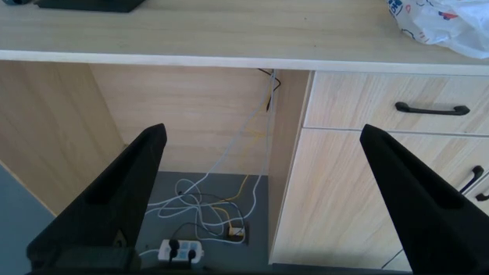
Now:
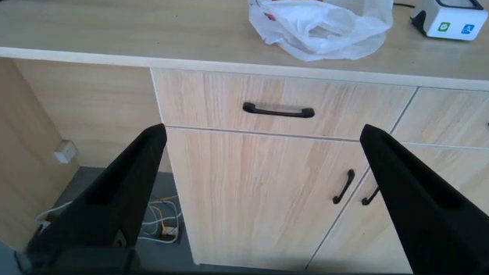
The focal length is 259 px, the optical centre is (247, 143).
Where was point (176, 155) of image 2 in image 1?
[302, 156]
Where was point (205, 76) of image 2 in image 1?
[368, 78]
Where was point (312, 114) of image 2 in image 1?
[467, 111]
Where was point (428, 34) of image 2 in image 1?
out of view
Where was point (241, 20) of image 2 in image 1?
[371, 20]
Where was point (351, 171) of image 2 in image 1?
[479, 167]
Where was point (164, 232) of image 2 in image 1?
[231, 233]
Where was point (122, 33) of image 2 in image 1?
[270, 36]
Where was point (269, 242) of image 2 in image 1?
[357, 241]
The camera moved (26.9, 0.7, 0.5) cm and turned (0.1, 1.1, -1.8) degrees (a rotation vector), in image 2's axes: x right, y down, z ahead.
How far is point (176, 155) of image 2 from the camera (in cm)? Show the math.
Match in image 1: (302, 156)
Lens distortion: small
Without the rotation = (302, 156) rotated by (-0.1, -1.1, 1.8) degrees = (296, 158)
Disparity in x = 296 − 176 = 120 px
Pixels from centre = 296 − 247 = 49 px
Depth = (focal length × move right − pixels from centre × move ahead) / disparity = (259 × 26.9 − 49 × 0.5) / 120 = (6967.1 − 24.5) / 120 = 6942.6 / 120 = 57.9 cm
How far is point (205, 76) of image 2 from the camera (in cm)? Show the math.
Match in image 1: (368, 78)
Lens distortion: small
Without the rotation = (368, 78) rotated by (-0.1, -1.1, 1.8) degrees = (364, 83)
Disparity in x = 364 − 205 = 159 px
Pixels from centre = 364 − 247 = 117 px
Depth = (focal length × move right − pixels from centre × move ahead) / disparity = (259 × 26.9 − 117 × 0.5) / 159 = (6967.1 − 58.5) / 159 = 6908.6 / 159 = 43.5 cm
